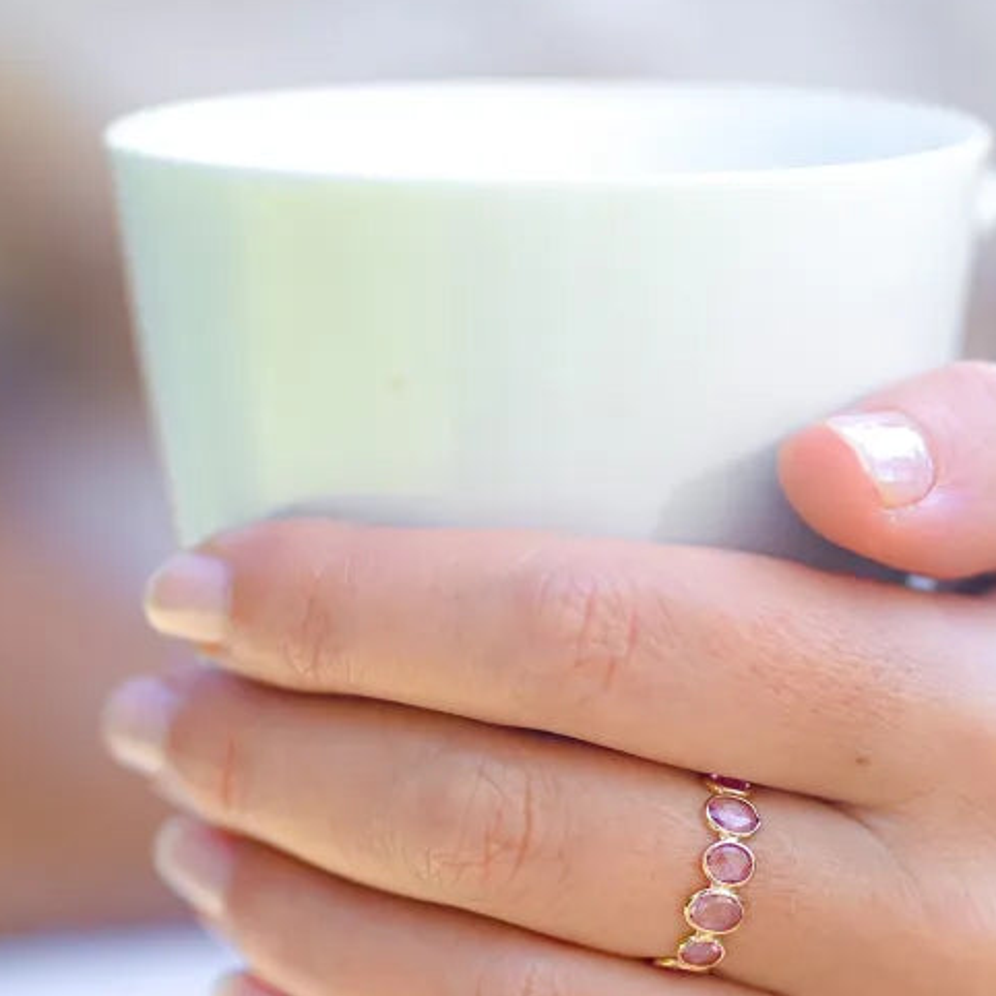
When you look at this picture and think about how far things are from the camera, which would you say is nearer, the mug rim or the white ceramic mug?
white ceramic mug
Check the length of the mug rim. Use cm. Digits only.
9.3
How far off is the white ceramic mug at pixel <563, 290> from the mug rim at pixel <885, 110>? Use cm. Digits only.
6.9
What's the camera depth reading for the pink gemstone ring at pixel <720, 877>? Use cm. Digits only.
27.2
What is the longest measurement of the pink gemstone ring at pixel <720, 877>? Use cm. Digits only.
2.0
